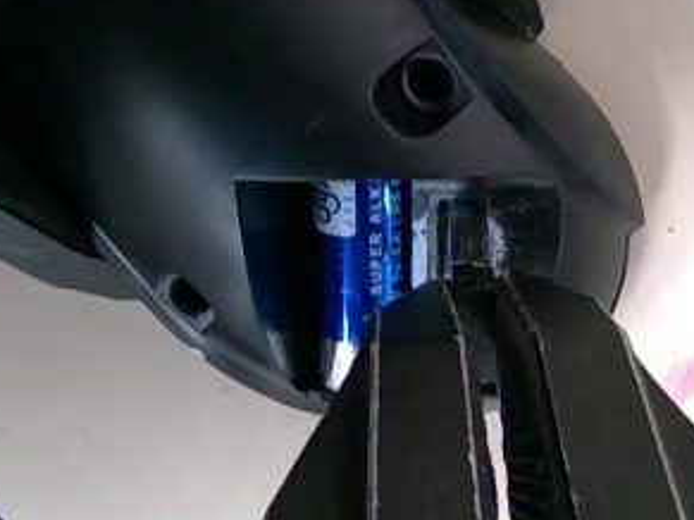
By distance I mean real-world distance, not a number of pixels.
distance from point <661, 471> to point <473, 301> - 4 centimeters.
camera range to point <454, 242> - 11 centimeters.
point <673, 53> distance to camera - 12 centimeters.
